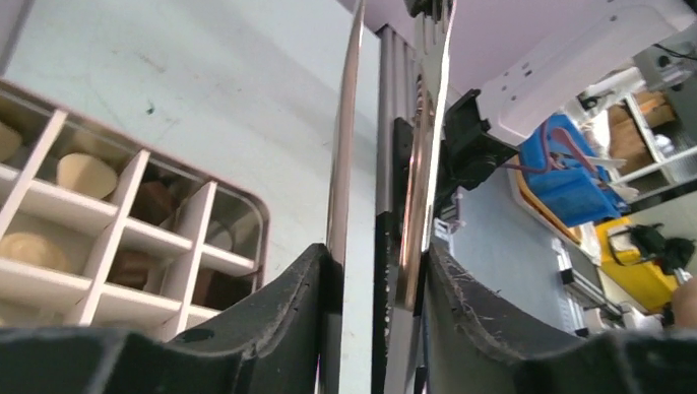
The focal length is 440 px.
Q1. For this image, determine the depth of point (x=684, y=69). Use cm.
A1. 83.1

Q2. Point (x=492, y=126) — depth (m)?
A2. 0.450

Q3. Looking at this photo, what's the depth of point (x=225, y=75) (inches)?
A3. 16.8

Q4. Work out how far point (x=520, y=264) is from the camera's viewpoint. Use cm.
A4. 72.3

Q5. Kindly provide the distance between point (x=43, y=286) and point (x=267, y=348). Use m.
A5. 0.205

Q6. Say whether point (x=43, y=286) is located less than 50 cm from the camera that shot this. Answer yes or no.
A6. Yes.

